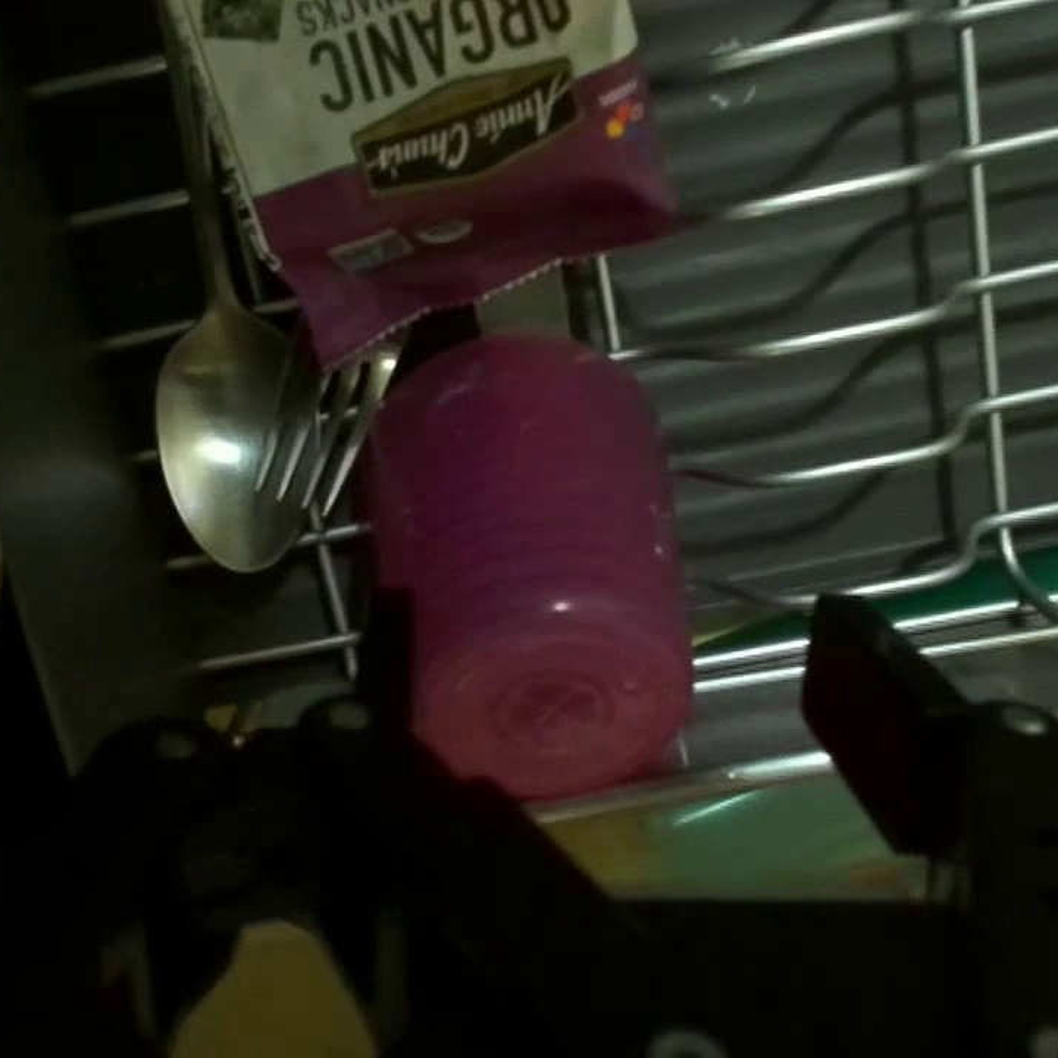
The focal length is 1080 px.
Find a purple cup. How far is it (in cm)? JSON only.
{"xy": [516, 479], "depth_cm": 21.7}
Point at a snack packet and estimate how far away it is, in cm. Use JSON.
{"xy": [432, 122], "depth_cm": 21.1}
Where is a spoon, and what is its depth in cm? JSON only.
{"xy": [235, 391], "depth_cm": 26.7}
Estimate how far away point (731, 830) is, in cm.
28.5
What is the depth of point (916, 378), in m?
0.291
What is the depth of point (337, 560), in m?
0.298
